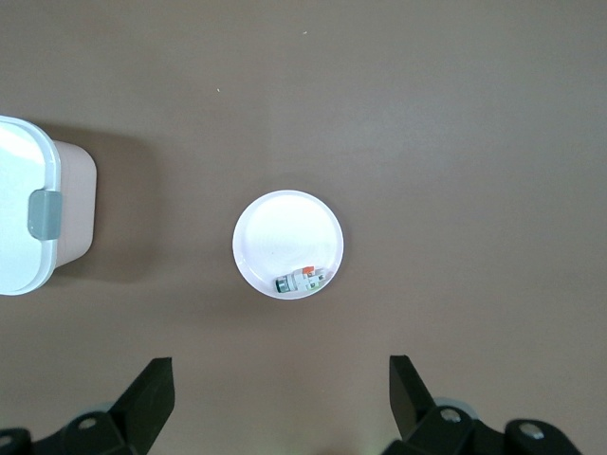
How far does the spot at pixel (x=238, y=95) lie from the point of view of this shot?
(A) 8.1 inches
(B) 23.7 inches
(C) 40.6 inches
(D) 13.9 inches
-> (B)
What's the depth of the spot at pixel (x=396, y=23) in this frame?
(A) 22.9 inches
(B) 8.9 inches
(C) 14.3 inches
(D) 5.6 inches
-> (A)
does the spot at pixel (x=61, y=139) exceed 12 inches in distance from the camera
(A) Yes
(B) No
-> (A)
